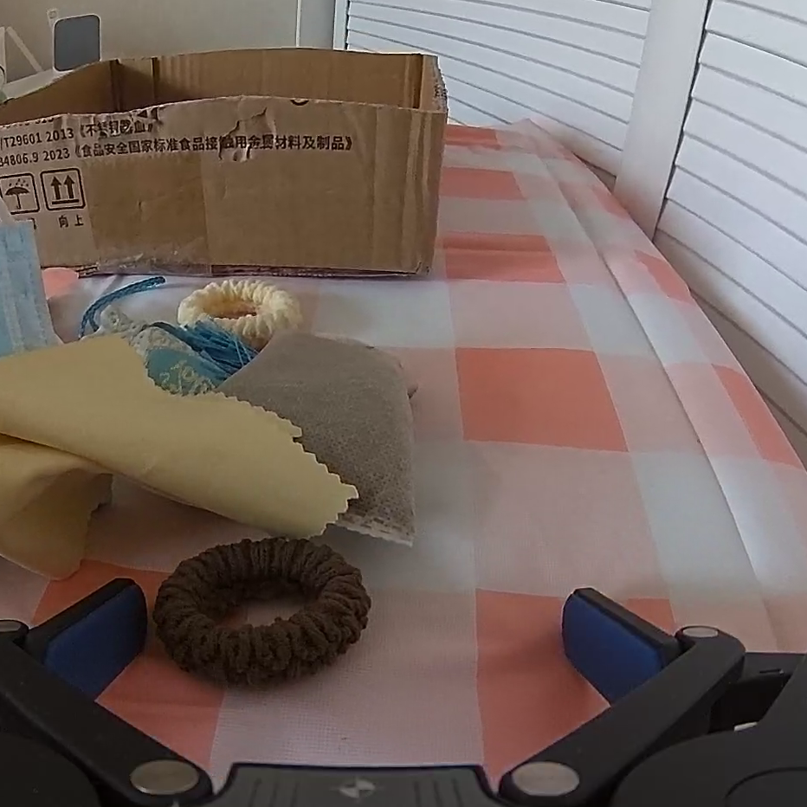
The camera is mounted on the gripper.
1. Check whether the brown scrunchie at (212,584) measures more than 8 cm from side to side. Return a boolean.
false
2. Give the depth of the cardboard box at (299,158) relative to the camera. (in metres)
about 0.241 m
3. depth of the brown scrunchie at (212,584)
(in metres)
about 0.143 m
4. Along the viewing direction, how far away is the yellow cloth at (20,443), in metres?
about 0.135 m
